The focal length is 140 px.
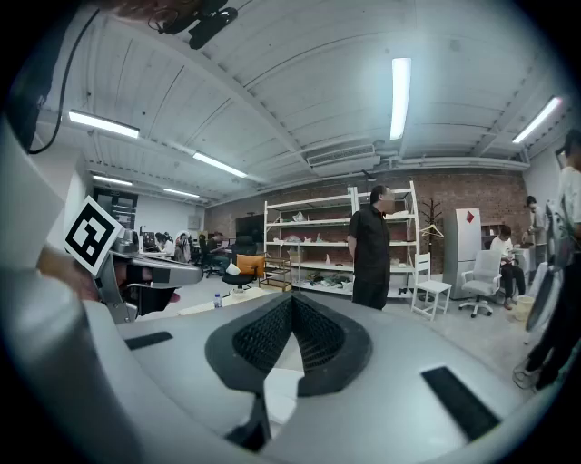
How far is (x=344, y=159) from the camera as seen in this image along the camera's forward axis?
235.0cm

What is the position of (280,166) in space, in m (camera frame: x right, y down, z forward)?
(-0.301, -1.467, 3.056)

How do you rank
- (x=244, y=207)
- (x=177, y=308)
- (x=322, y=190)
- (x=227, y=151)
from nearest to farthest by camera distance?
1. (x=177, y=308)
2. (x=227, y=151)
3. (x=322, y=190)
4. (x=244, y=207)

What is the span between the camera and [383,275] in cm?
101.3

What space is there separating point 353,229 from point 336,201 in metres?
1.644

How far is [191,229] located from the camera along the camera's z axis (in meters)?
5.599

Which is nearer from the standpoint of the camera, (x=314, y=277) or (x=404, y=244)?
(x=404, y=244)

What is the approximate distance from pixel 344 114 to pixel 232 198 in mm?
4562

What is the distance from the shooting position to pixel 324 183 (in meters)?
3.203

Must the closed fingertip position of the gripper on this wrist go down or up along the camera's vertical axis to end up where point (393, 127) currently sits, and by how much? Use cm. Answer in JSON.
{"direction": "up", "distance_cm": 136.8}

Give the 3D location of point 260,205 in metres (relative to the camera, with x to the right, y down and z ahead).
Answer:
(-1.034, -0.741, 4.238)

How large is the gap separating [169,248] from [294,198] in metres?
3.398

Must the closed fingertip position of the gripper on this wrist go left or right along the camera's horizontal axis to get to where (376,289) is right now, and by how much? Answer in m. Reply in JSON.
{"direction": "right", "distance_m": 0.720}

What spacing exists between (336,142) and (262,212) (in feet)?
9.318

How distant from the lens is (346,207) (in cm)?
287.9

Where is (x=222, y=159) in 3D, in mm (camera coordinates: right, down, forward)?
(-1578, -1554, 2676)

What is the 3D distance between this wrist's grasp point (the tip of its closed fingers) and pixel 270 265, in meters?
3.370

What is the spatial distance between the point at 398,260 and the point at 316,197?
223.4 centimetres

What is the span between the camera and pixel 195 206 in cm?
579.2

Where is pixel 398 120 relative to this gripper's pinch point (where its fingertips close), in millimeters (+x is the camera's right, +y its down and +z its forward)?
(1291, -1384, 1059)

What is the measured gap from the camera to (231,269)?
231.6 cm

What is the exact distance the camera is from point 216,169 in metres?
3.159

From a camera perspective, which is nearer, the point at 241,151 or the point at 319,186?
the point at 241,151

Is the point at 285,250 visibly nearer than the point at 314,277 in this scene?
No

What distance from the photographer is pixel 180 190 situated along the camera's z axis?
3838mm

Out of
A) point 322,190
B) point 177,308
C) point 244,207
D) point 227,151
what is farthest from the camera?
point 244,207

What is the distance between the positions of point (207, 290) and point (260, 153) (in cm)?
317.5
